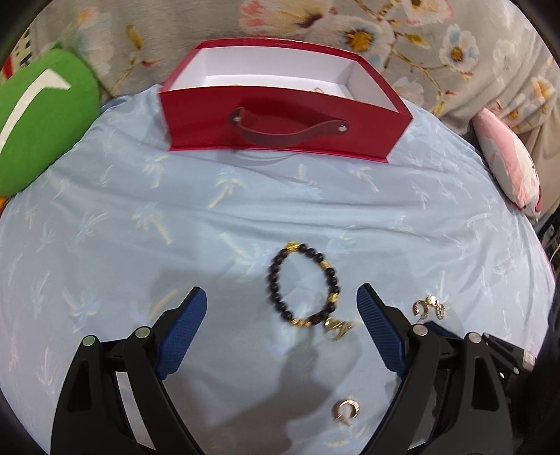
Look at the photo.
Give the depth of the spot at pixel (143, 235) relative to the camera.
~6.5 inches.
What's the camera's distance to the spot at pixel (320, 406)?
~4.2 inches.
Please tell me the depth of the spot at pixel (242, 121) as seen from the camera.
~8.2 inches.
